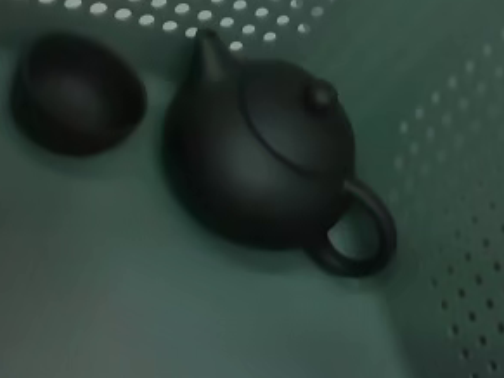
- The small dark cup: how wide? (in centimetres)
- Around 4.4cm across.
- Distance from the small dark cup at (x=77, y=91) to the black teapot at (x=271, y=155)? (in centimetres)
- Roughly 7.3cm in a straight line.
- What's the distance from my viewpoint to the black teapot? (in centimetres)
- Approximately 38.2cm.
